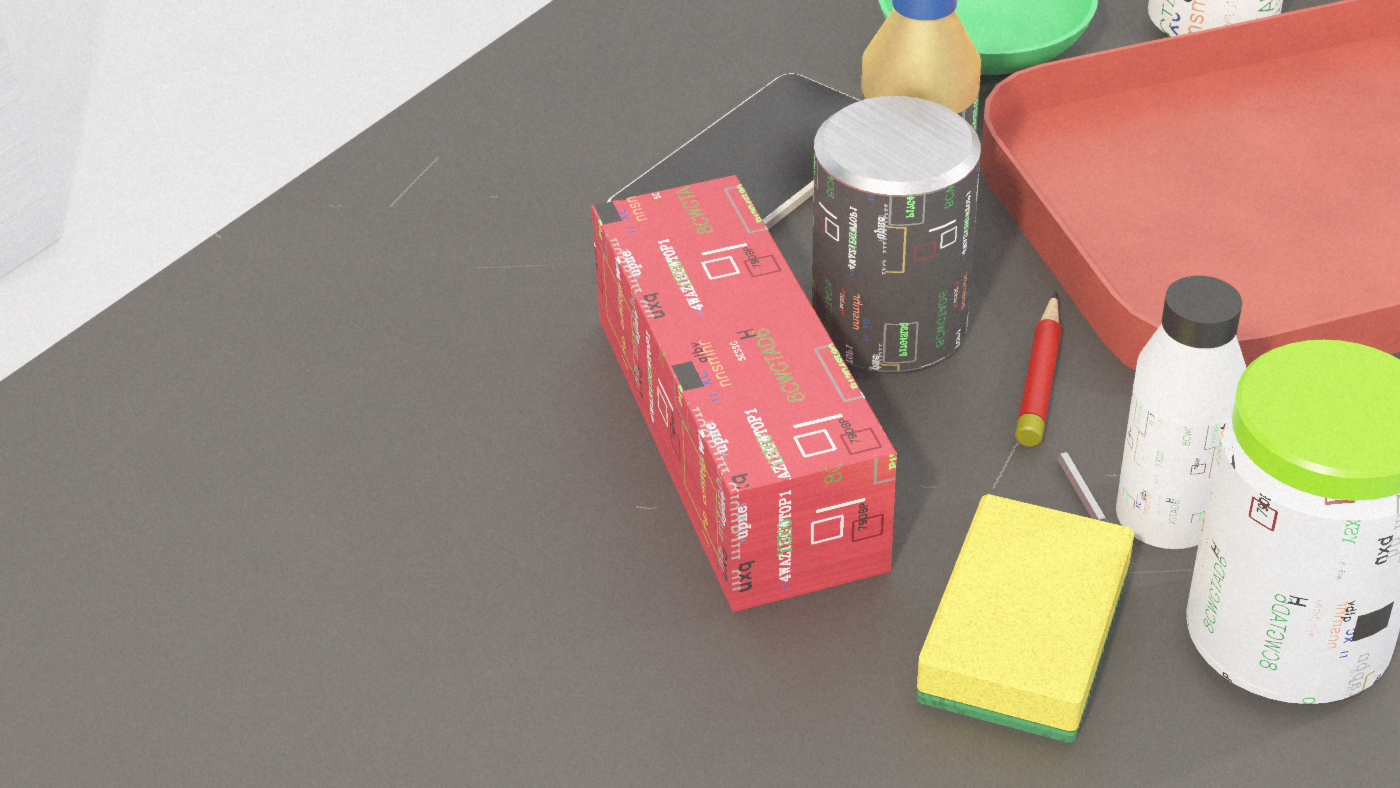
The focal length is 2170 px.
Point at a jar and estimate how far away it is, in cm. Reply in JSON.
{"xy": [1303, 526], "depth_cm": 79.0}
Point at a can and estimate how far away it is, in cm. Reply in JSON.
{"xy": [894, 231], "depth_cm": 95.1}
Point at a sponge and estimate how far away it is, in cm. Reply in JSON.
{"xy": [1025, 618], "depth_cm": 85.9}
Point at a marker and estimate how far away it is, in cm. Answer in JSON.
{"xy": [1039, 377], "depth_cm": 98.8}
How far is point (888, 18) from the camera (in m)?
1.01
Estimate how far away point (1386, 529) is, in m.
0.79
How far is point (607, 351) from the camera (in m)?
1.03
